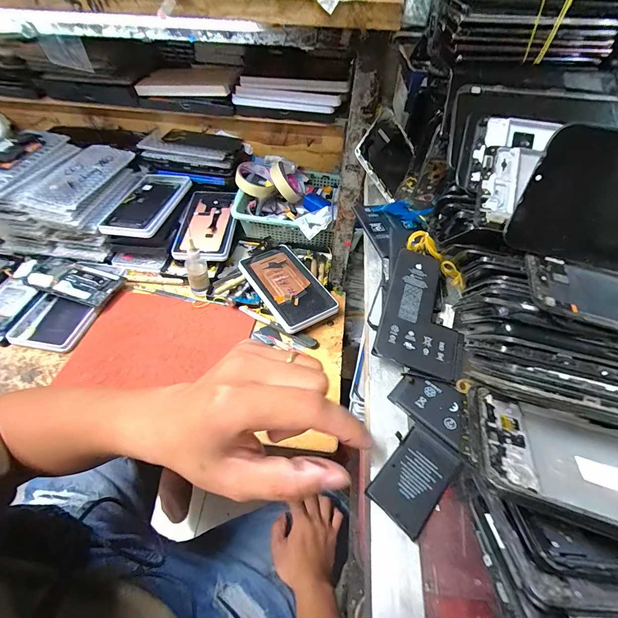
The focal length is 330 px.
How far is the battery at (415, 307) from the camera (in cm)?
26.0
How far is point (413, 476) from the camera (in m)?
0.19
